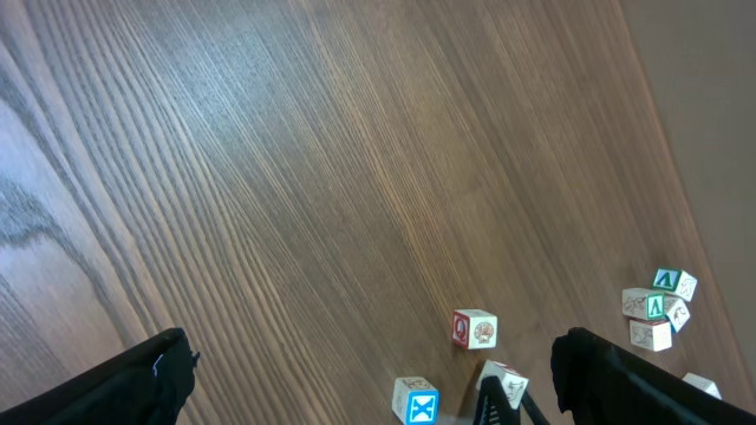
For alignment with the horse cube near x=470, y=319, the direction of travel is right.
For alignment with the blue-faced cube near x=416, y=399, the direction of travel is right.
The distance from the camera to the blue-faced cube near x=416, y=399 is thirty-three centimetres.
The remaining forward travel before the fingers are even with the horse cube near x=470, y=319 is twenty centimetres.
